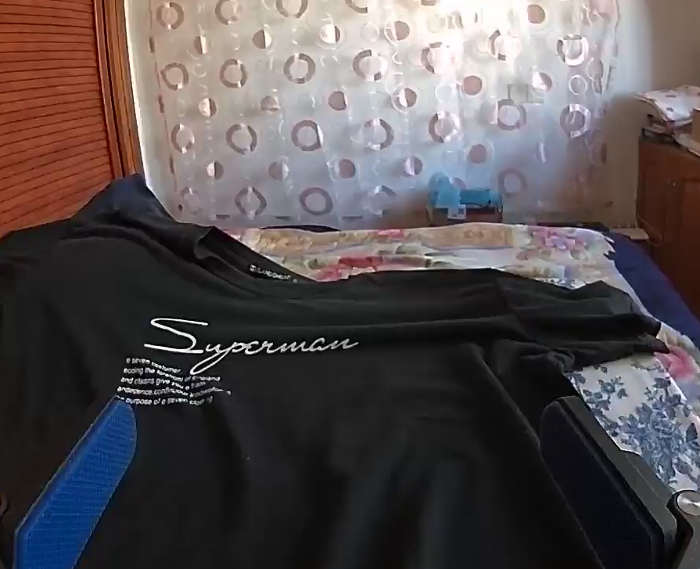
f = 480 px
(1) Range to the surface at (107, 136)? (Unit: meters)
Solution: 1.343 m.
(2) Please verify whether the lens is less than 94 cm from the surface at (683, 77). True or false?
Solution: False.
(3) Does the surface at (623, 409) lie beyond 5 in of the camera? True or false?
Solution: True.
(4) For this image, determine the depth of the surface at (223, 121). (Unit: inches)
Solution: 87.1 in.
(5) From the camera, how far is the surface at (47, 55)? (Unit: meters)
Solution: 1.029 m.
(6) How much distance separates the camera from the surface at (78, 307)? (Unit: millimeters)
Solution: 424 mm.
